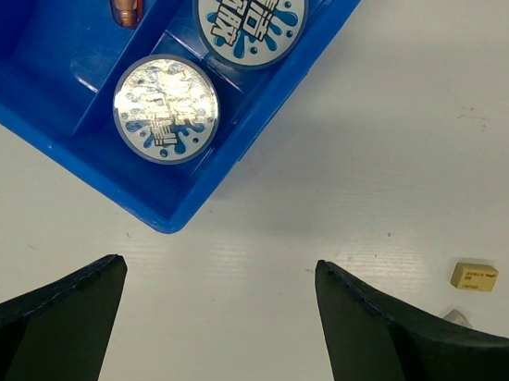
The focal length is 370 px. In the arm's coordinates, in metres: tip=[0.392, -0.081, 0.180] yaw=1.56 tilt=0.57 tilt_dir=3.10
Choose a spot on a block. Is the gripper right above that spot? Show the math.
Block: at (469, 276)
Spot straight below the gripper: (223, 185)
Gap right in the image ~ 0.222 m
Gap up in the image ~ -0.081 m
Image right, in the arm's axes = (cos(yaw), sin(yaw)) = (cos(1.56), sin(1.56)) = (0.011, 1.000)
Image up, in the arm's axes = (-sin(yaw), cos(yaw)) = (-1.000, 0.011)
Move = gap right * image right + gap up * image up = 0.222 * (0.011, 1.000) + (-0.081) * (-1.000, 0.011) = (0.083, 0.221) m
Goal = tip + move = (0.392, -0.081) + (0.083, 0.221) = (0.475, 0.140) m
Distance to move = sqrt(0.083**2 + 0.221**2) = 0.236 m
Lined up (within 0.02 m)? 0.236 >= 0.02, so no
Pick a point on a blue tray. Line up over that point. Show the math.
Blue tray: at (40, 64)
Spot straight below the gripper: (223, 185)
Gap right in the image ~ -0.136 m
Gap up in the image ~ 0.095 m
Image right, in the arm's axes = (cos(yaw), sin(yaw)) = (cos(1.56), sin(1.56)) = (0.011, 1.000)
Image up, in the arm's axes = (-sin(yaw), cos(yaw)) = (-1.000, 0.011)
Move = gap right * image right + gap up * image up = -0.136 * (0.011, 1.000) + 0.095 * (-1.000, 0.011) = (-0.096, -0.135) m
Goal = tip + move = (0.392, -0.081) + (-0.096, -0.135) = (0.296, -0.216) m
Distance to move = sqrt((-0.096)**2 + (-0.135)**2) = 0.166 m
Lined up before moving (within 0.02 m)? 0.166 >= 0.02, so no
